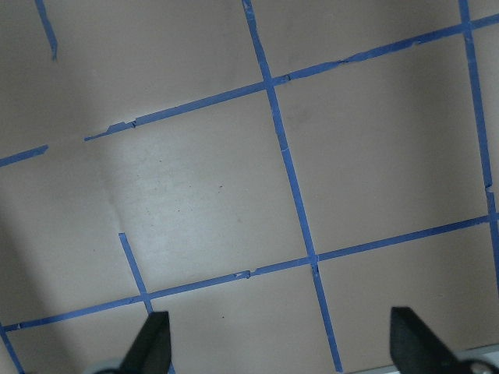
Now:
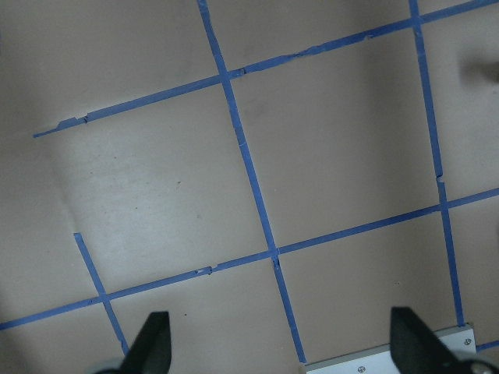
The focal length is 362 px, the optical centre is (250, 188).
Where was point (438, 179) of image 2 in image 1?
[487, 189]
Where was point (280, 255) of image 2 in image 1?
[319, 262]
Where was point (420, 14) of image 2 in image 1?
[471, 19]
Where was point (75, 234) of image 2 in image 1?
[120, 234]
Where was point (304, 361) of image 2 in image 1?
[341, 370]
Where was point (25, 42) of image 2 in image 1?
[80, 50]
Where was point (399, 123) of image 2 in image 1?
[447, 131]
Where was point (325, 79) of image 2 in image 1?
[370, 86]
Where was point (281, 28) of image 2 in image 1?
[327, 35]
